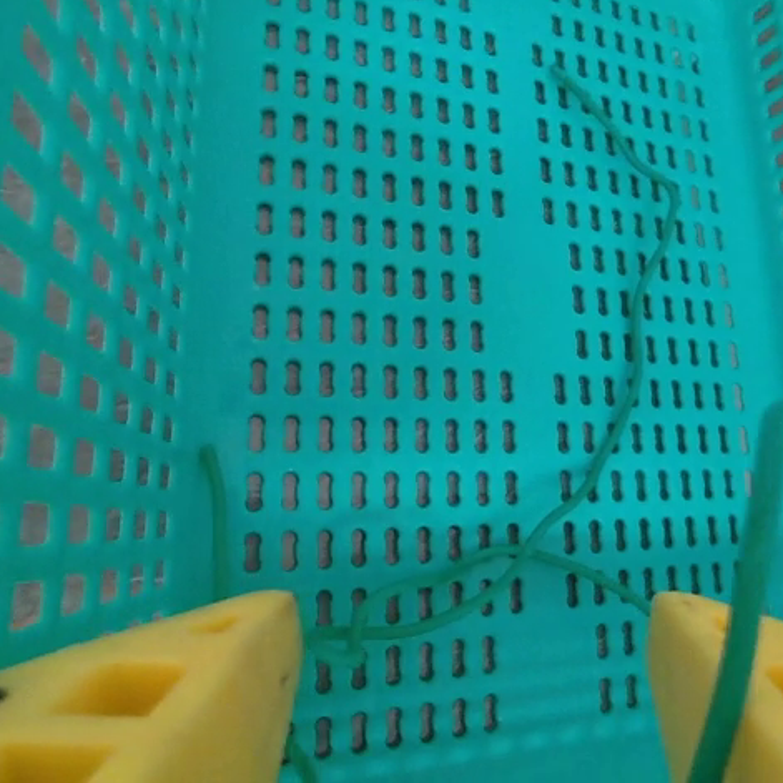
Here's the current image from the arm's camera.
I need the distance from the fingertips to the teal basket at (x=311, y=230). 12.9 centimetres
